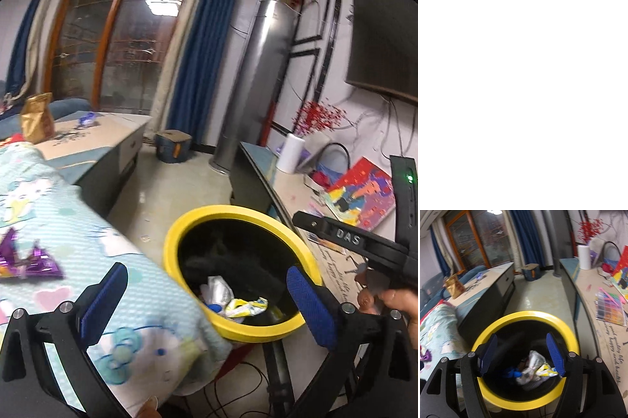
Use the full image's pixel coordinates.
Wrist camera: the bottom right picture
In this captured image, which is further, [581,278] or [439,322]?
[581,278]

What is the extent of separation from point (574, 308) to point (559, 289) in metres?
0.766

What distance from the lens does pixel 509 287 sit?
1.325 meters

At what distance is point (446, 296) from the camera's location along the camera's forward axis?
5.117 feet

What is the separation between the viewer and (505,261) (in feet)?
6.860

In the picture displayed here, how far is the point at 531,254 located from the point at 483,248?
1.241 metres

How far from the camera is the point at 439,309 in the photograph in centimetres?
37.7

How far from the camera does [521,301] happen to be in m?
1.265

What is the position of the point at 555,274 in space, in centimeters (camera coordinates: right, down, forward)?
(54.0, -68.0, 154.4)

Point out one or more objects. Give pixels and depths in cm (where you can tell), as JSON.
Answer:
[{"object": "blue box", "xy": [531, 271], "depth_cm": 150.7}, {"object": "blue glove", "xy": [513, 373], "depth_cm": 28.9}, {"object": "yellow-white wrapper", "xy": [546, 371], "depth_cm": 30.7}, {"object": "purple foil wrapper", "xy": [425, 355]}]

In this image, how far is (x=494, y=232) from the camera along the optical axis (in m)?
1.587

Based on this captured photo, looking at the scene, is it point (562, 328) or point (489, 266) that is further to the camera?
point (489, 266)

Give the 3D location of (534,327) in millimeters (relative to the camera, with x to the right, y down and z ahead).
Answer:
(34, 44, 306)

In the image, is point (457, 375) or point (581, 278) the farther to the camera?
point (581, 278)

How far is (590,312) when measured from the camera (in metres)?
0.326

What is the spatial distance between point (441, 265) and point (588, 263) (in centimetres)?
311.5

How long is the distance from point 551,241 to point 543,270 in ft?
2.399

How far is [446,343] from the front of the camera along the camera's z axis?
0.214 metres
